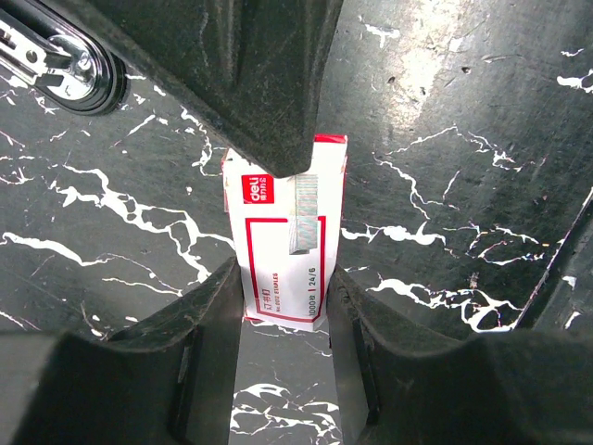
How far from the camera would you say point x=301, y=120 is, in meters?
0.094 m
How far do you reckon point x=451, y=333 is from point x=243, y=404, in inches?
5.9 in
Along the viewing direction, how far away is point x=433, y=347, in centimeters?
6.4 cm
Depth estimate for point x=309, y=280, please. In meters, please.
0.128 m
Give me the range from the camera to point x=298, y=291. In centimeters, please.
13.1 cm
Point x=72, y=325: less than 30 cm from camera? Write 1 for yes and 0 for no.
1
